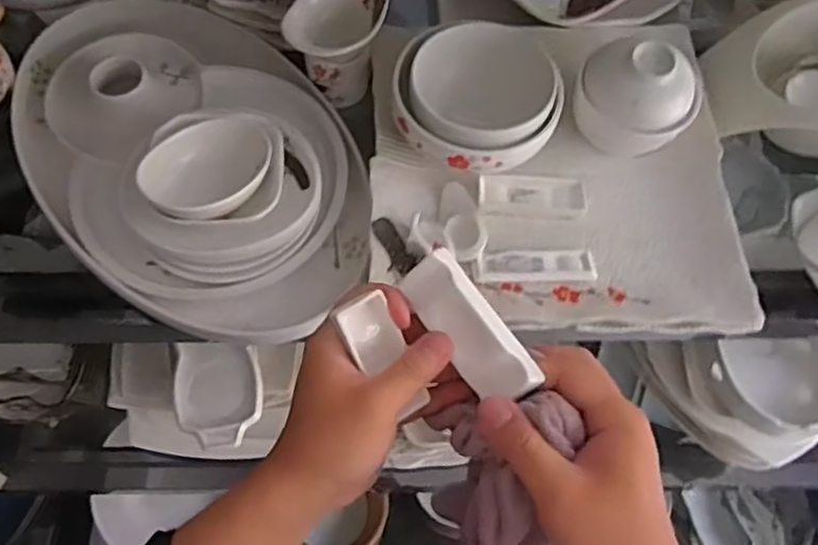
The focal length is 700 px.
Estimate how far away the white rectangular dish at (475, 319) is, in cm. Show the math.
Opposite edges: (416, 265), (520, 398)
Real size ≈ 9.7 cm
Apparent size = sqrt((520 - 416)^2 + (398 - 265)^2) = 169 px
Distance = focal length * real size / apparent size = 700 * 9.7 / 169 = 40.2 cm
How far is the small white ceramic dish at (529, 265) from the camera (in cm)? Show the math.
Opposite edges: (476, 265), (595, 265)
Real size ≈ 10.5 cm
Apparent size = 595 - 476 = 119 px
Distance = focal length * real size / apparent size = 700 * 10.5 / 119 = 61.8 cm
